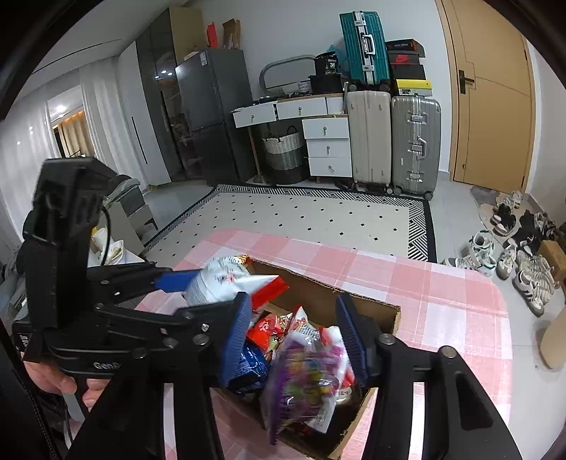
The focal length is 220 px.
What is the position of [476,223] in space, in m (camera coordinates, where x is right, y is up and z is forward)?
(1.286, 0.141, 1.108)

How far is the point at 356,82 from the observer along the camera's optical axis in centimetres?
120.5

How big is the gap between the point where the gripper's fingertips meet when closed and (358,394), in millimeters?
121

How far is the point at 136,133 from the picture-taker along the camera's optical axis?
7.813 feet

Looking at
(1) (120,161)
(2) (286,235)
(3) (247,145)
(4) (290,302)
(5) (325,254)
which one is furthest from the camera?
(1) (120,161)

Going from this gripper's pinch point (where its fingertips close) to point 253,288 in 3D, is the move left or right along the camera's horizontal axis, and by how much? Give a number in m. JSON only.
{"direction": "left", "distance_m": 0.026}

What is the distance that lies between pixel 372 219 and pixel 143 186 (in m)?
3.541

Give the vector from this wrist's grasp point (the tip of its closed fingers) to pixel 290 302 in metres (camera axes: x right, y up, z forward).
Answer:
(-0.004, -0.042, 0.154)

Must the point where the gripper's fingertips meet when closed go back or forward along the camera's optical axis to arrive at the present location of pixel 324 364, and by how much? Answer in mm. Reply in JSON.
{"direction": "forward", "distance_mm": 27}

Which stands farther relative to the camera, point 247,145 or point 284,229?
point 247,145

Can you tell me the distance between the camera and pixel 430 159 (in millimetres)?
1242

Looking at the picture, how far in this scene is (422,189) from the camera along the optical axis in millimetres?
1405

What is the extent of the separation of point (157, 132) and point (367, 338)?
325.5cm

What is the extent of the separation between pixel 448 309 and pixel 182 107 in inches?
108.83

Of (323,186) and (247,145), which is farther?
(247,145)

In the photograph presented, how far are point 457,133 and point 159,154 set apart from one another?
364.5 cm

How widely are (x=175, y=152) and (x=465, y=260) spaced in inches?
123.92

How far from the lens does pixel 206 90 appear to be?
1.573 metres

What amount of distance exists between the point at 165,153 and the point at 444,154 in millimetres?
3383

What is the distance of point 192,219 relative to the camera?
70.05 inches

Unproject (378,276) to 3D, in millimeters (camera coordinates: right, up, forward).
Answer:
(150, -57, 356)

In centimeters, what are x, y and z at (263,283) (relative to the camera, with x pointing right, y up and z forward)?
(-1.9, -2.6, 14.1)

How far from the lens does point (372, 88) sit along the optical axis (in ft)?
3.898

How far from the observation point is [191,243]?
4.789 feet

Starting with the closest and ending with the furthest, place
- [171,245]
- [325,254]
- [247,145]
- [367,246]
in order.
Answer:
[325,254] → [367,246] → [171,245] → [247,145]

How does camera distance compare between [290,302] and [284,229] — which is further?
[284,229]

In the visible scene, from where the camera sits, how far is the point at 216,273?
13.8 cm
